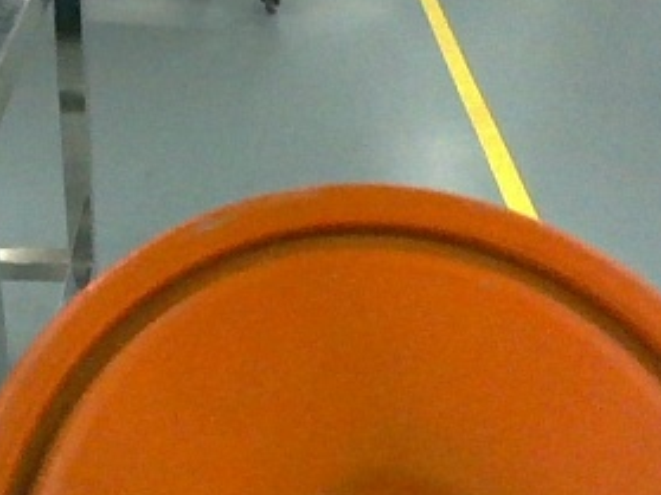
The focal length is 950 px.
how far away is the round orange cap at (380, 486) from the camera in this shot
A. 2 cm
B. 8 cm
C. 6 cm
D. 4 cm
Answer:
B
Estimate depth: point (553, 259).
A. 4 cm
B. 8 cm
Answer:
B
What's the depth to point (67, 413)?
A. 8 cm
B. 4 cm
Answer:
A
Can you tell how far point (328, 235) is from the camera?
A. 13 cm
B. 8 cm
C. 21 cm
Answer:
B
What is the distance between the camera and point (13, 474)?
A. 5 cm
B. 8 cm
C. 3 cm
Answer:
B
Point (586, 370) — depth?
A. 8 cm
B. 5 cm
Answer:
A
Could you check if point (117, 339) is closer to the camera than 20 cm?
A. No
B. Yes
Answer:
B
